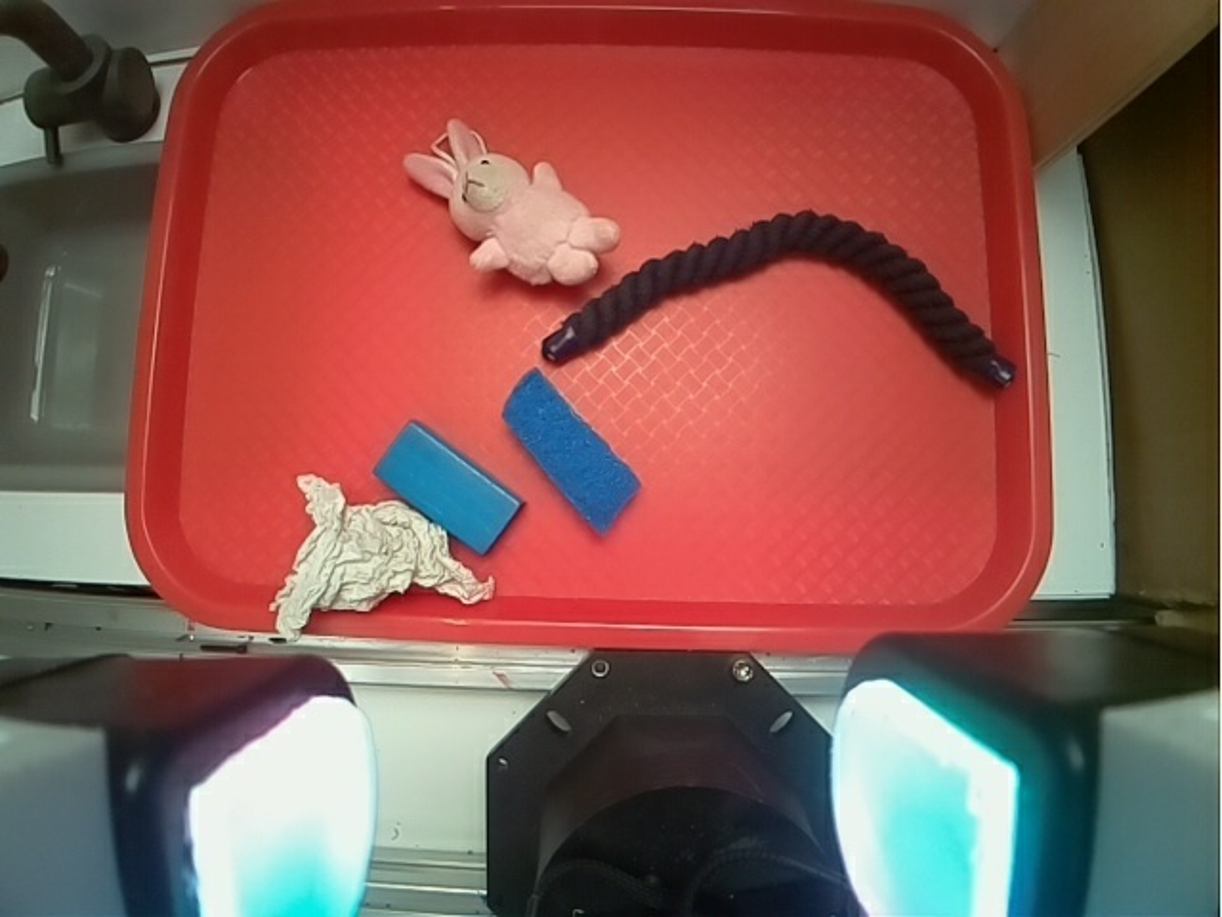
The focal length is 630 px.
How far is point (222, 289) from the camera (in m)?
0.298
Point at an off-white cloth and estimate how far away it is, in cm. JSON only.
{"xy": [363, 554], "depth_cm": 25.2}
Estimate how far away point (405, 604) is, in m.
0.271
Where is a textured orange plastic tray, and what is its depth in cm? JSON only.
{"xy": [842, 491], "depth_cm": 28.0}
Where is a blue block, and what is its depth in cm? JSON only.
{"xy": [440, 482], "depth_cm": 27.1}
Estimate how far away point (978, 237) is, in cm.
28.7
